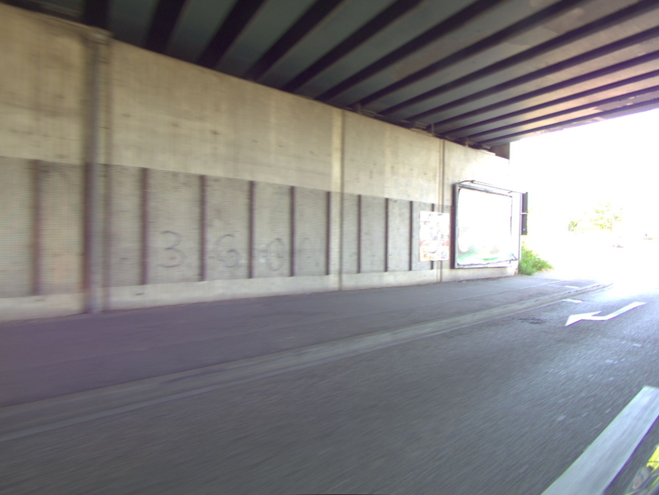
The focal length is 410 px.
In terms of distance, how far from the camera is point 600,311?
8737 millimetres

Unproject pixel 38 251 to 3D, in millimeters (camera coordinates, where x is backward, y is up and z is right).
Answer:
(-6419, -58, -4472)

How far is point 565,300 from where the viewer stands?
1057cm

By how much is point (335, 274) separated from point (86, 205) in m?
5.55

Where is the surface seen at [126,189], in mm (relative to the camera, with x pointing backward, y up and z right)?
(-7188, 964, -3523)

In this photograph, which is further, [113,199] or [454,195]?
[454,195]

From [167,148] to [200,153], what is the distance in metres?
0.61

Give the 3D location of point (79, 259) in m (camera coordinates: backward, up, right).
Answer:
(-6.77, -0.18, -4.07)

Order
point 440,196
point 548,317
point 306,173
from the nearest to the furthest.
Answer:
point 548,317 → point 306,173 → point 440,196

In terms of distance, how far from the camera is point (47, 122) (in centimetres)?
647

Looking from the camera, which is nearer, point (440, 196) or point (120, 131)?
point (120, 131)

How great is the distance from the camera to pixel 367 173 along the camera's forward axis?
10.9 m

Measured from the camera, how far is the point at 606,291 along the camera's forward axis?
12616 millimetres

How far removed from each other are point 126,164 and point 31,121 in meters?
1.39

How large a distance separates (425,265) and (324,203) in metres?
4.25

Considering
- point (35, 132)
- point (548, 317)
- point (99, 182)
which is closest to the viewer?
point (35, 132)

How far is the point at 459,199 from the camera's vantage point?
13322 millimetres

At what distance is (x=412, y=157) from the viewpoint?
39.6 feet

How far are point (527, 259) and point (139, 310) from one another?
625 inches

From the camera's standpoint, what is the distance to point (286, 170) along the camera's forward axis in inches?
365

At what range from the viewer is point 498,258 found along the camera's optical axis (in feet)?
49.2

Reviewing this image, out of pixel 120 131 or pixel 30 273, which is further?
pixel 120 131

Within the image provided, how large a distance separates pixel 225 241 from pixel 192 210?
2.93 feet
